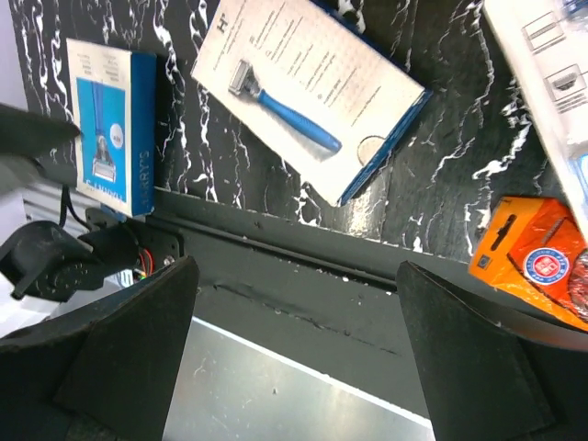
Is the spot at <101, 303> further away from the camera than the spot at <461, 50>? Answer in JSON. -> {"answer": false}
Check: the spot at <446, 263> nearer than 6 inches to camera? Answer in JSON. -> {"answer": false}
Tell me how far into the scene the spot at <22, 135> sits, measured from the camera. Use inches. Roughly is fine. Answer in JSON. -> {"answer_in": 11}
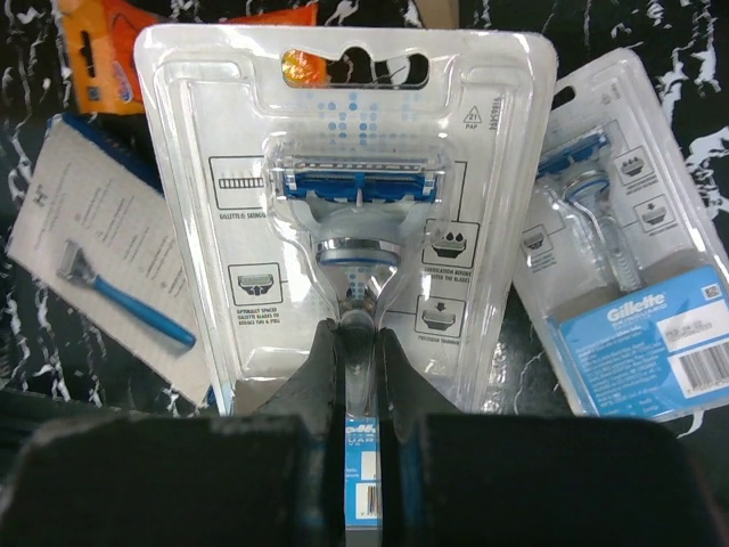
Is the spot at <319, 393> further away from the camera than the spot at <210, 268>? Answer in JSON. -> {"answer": false}
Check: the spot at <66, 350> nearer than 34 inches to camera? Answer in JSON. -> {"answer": true}
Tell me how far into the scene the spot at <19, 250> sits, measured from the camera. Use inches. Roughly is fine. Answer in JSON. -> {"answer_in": 13}
